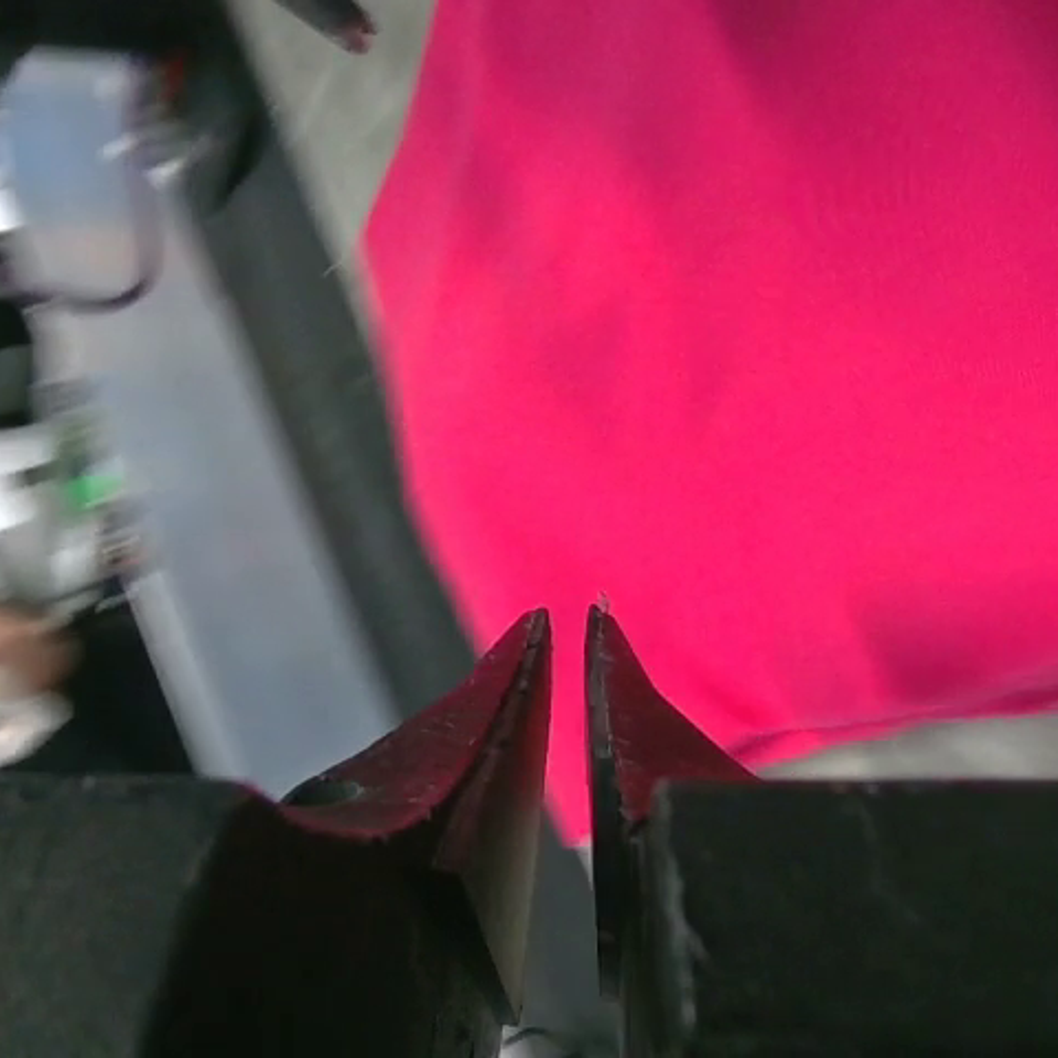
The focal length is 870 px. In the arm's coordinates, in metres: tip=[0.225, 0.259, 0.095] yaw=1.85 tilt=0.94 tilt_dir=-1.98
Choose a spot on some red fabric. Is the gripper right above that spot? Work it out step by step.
Red fabric: at (832, 331)
Where the gripper would land: (805, 535)
Offset right in the picture: about 0.002 m
Offset up in the picture: about 0.045 m
Picture right, in the arm's axes = (cos(yaw), sin(yaw)) = (cos(1.85), sin(1.85)) = (-0.276, 0.961)
Picture up, in the arm's axes = (-sin(yaw), cos(yaw)) = (-0.961, -0.276)
Move = offset right * picture right + offset up * picture up = 0.002 * (-0.276, 0.961) + 0.045 * (-0.961, -0.276) = (-0.044, -0.010) m
New position = tip + move = (0.225, 0.259) + (-0.044, -0.010) = (0.181, 0.249) m
Distance to move = sqrt((-0.044)^2 + (-0.010)^2) = 0.045 m
Lined up (within 0.02 m)? 0.045 >= 0.02, so no
